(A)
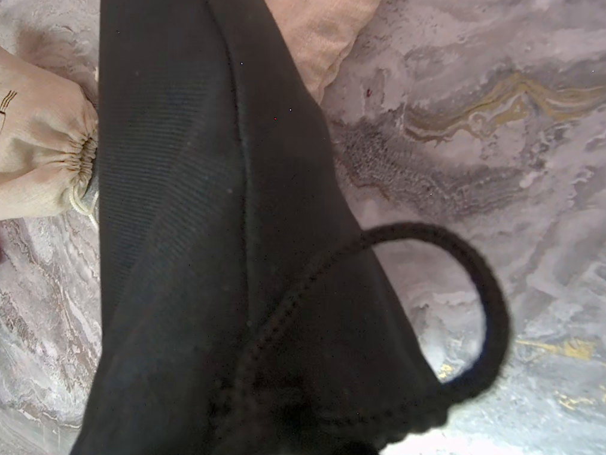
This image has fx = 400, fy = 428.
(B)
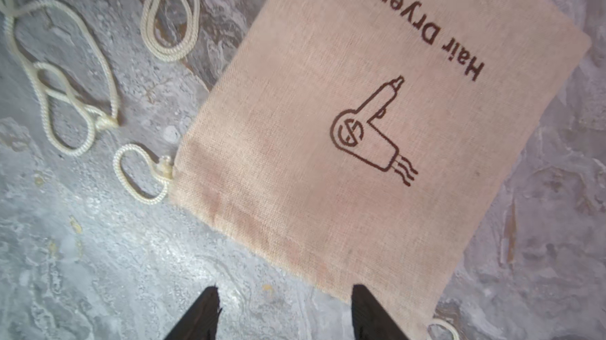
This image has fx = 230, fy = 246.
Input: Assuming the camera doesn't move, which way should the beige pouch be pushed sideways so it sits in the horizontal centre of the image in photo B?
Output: left
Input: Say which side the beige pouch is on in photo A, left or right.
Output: left
